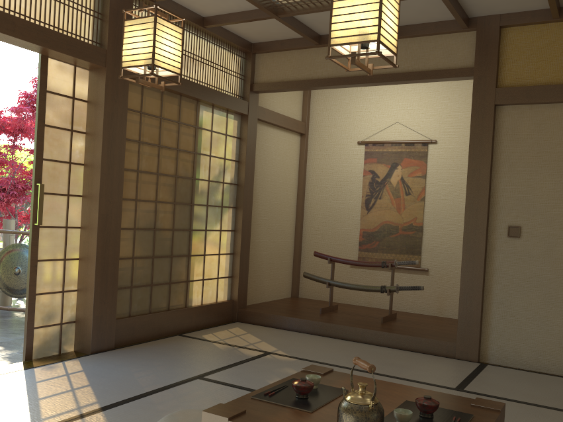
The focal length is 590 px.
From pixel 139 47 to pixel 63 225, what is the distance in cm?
204

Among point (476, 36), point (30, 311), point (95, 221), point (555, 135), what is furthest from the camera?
point (476, 36)

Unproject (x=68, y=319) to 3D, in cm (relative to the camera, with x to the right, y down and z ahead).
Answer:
(-168, 86, 456)

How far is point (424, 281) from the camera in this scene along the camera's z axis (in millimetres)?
6757

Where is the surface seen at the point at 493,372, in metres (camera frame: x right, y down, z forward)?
(1.70, 1.30, 4.73)

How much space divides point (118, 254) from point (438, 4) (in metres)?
3.35

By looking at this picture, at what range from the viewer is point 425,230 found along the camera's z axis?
6.77m

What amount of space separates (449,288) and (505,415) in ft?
9.93

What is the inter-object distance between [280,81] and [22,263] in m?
3.34

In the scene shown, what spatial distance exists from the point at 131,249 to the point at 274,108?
2749 millimetres

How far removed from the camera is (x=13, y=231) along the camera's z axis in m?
6.18

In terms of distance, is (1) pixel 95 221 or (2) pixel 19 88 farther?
(2) pixel 19 88

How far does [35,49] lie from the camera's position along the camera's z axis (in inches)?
162

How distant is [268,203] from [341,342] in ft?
6.70

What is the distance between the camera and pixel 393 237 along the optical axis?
22.8 ft

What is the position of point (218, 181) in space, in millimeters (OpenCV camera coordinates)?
(-648, -302, 6036)

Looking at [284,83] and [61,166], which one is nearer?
[61,166]

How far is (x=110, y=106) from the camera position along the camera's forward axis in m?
4.59

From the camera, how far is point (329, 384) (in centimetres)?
287

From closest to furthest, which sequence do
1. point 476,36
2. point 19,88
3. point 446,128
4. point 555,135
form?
1. point 555,135
2. point 476,36
3. point 446,128
4. point 19,88

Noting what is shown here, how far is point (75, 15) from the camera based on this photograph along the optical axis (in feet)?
14.3

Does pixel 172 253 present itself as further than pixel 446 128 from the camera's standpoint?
No

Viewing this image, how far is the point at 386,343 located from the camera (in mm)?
5488
